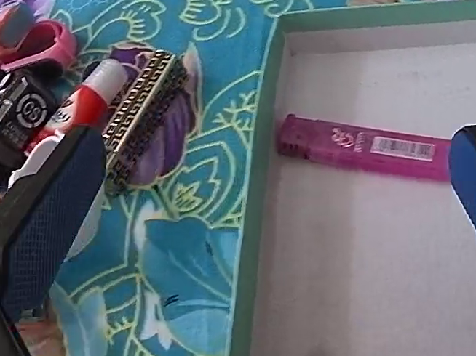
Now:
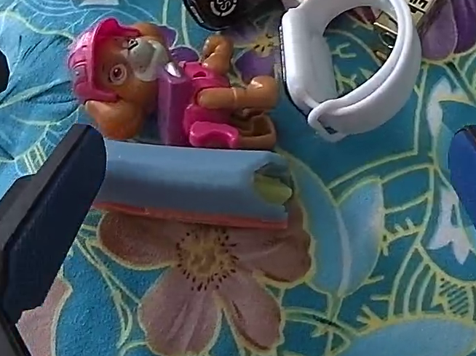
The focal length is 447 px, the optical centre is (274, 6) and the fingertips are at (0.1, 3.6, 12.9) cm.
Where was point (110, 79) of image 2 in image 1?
out of view
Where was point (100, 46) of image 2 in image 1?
out of view
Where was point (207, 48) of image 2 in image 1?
out of view
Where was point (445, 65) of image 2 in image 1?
[151, 188]
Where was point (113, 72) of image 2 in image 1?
out of view
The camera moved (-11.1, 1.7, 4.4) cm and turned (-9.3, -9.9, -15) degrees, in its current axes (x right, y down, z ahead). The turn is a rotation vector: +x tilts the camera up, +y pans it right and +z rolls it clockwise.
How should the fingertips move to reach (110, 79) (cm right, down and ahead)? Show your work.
In image 1: out of view, so can't triangulate
Depth ≈ 14.8 cm
Right of the camera ≈ -5.7 cm
Down from the camera ≈ 2.6 cm
From the fingertips = (right, down, depth) − fingertips = (-5.7, 2.6, 14.8) − (0.1, 3.6, 12.9) = (-5.8, -1.0, 1.9) cm
Between the fingers? no
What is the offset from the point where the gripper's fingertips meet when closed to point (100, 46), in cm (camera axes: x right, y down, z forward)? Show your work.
In image 1: out of view, so can't triangulate
Depth ≈ 15.1 cm
Right of the camera ≈ -6.2 cm
Down from the camera ≈ 1.5 cm
From the fingertips = (right, down, depth) − fingertips = (-6.2, 1.5, 15.1) − (0.1, 3.6, 12.9) = (-6.3, -2.1, 2.2) cm
Between the fingers? no
